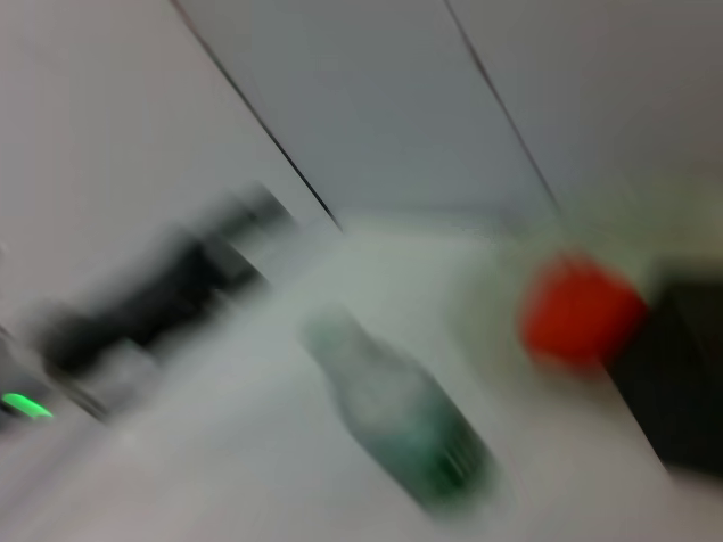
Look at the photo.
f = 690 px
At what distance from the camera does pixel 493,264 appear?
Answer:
61.1 cm.
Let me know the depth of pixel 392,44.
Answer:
63.5 cm.
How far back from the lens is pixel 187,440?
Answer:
69.8 cm.
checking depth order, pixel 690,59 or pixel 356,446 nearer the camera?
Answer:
Pixel 690,59.
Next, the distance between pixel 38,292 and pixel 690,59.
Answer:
71.4 cm.
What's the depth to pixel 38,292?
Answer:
81.8 cm.
